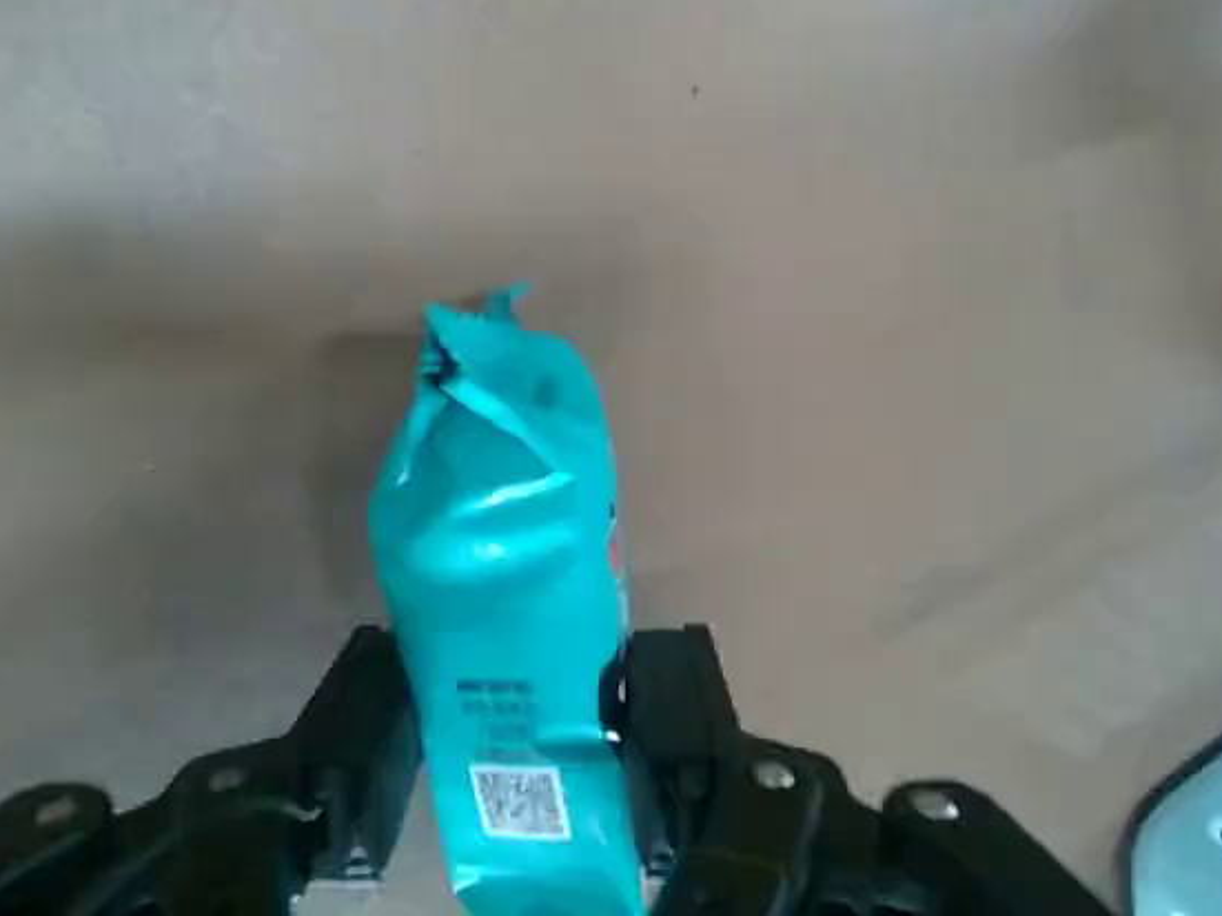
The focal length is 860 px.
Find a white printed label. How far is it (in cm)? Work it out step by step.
Pixel: (520, 795)
Edges: (477, 801), (564, 801)
Size in pixels = 564 - 477 = 87 px
Actual size ≈ 1.3 cm
Depth = focal length × actual size / size in pixels = 860 × 1.3 / 87 = 12.9 cm
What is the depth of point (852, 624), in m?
0.24
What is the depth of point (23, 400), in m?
0.15
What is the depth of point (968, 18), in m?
0.21
